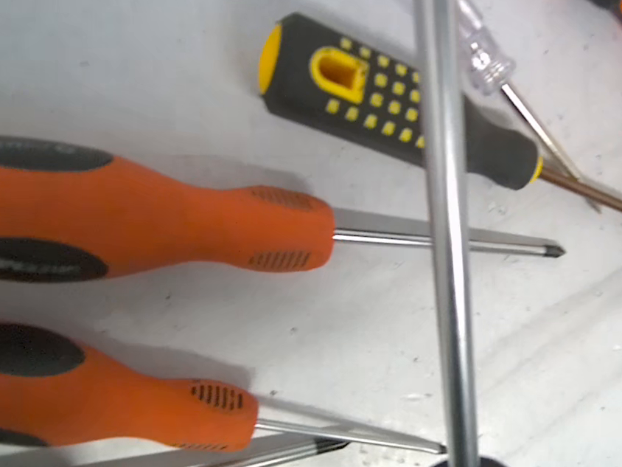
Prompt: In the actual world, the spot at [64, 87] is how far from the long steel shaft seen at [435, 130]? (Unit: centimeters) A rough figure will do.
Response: 12 cm.

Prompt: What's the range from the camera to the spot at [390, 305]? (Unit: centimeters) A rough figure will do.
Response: 17 cm.

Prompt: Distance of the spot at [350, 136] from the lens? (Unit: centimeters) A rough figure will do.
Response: 14 cm.

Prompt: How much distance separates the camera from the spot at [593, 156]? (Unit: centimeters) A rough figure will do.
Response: 18 cm.

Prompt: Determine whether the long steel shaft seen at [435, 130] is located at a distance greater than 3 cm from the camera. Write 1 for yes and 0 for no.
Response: 1

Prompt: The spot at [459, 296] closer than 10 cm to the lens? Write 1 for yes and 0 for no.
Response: 1

